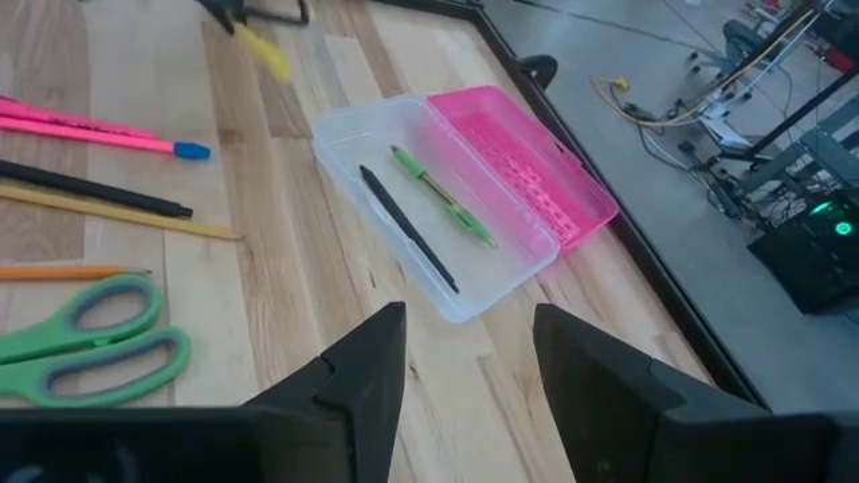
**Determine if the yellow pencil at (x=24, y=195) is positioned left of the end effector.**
Yes

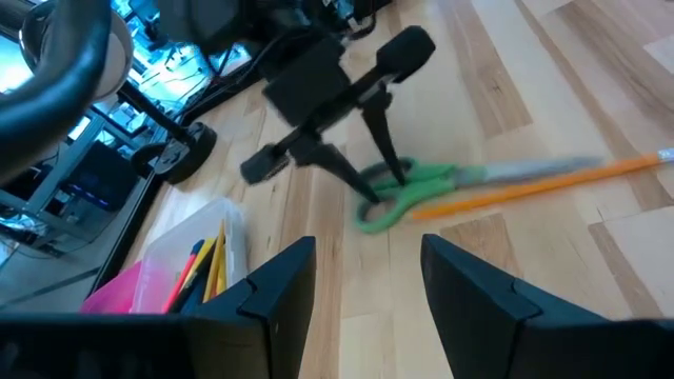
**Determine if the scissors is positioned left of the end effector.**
No

